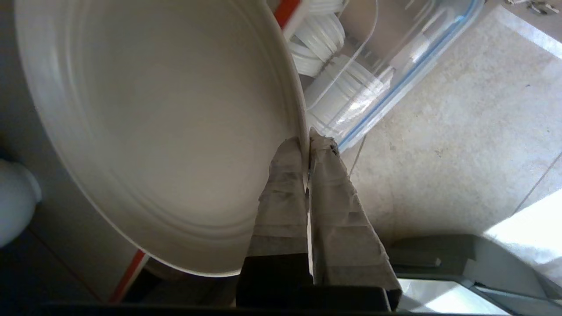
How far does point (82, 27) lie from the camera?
0.543ft

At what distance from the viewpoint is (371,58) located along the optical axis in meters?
0.328

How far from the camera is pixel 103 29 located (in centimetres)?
16.7

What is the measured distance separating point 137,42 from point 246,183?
0.107 m

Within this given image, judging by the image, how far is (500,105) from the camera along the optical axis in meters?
0.521

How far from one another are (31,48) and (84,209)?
0.205 meters

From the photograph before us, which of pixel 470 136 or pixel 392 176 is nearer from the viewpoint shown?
pixel 470 136

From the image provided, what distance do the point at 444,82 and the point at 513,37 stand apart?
121 millimetres

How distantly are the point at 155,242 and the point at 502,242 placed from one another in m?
0.711

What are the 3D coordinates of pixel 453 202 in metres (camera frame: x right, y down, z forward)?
(0.378, 0.096, 0.621)

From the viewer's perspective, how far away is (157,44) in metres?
0.164

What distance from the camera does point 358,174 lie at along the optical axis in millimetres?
696

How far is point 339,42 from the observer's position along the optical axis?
35.4 cm

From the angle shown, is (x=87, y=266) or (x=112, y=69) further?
(x=87, y=266)

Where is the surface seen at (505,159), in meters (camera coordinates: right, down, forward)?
(0.437, 0.001, 0.549)

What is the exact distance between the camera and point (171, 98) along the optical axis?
0.177 m

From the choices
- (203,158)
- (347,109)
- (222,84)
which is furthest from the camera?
(347,109)
